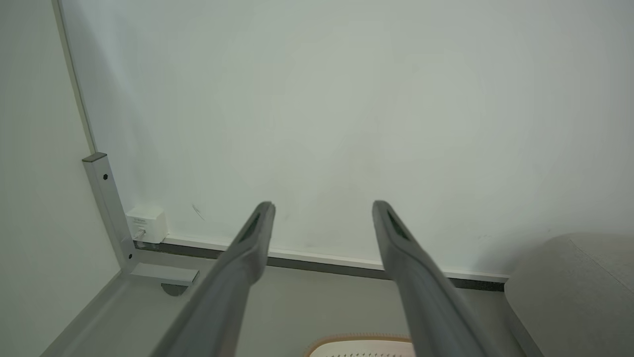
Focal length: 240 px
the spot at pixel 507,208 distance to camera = 0.66 m
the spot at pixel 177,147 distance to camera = 0.63 m
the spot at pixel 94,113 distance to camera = 0.59 m
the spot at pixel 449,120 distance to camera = 0.56 m
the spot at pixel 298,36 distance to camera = 0.50 m
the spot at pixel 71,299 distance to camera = 0.47 m
